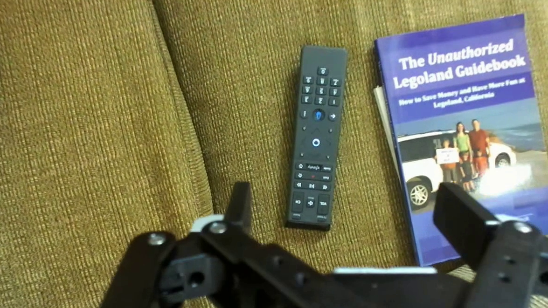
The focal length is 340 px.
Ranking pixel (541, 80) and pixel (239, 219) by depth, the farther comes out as pixel (541, 80).
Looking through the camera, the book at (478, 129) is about 14 in away.
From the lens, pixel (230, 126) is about 14 in away.
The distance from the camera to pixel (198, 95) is 14 in.
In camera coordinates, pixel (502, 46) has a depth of 14 in.
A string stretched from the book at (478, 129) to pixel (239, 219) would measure 13 in.
